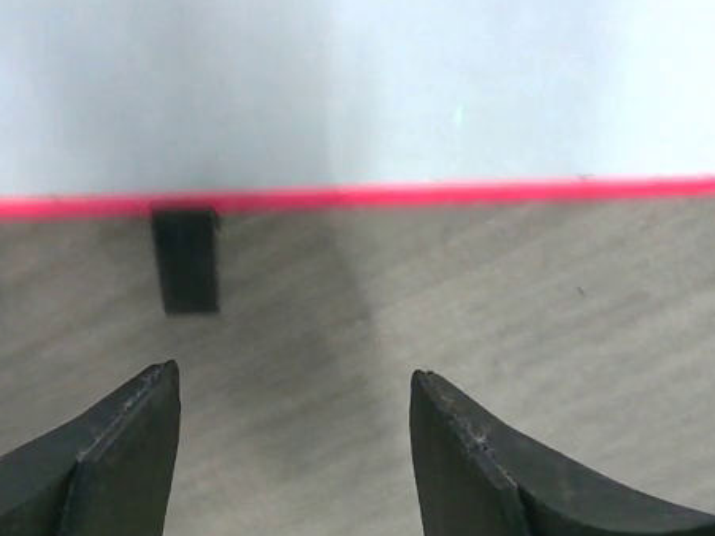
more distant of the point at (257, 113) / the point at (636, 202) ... The point at (636, 202).
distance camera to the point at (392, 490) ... 19 centimetres.
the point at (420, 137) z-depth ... 14 centimetres.
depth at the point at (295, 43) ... 12 centimetres.
